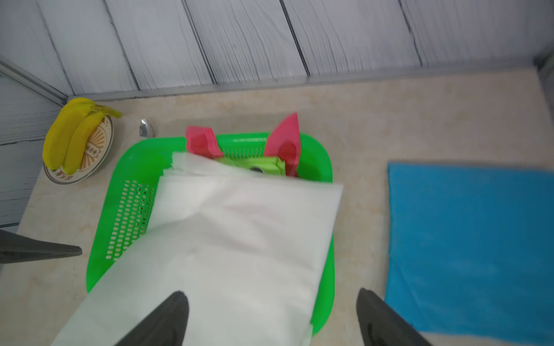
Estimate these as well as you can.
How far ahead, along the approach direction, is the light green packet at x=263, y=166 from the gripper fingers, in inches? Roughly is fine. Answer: Approx. 9 in
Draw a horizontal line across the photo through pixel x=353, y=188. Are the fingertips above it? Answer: No
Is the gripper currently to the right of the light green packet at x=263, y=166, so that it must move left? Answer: Yes
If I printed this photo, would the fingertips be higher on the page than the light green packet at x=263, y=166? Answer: No
